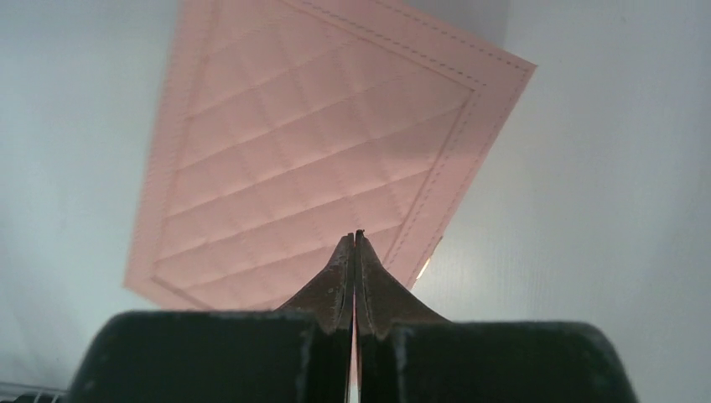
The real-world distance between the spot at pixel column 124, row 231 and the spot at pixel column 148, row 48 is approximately 7.2 inches.
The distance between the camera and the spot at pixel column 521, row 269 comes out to 11.7 inches.
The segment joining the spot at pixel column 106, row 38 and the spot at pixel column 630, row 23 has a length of 15.8 inches.
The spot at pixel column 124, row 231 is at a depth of 14.4 inches.
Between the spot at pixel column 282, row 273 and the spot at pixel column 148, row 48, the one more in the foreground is the spot at pixel column 282, row 273.
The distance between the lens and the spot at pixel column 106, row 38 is 12.1 inches.
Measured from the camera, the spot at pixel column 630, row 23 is 9.2 inches away.
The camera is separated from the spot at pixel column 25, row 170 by 14.5 inches.
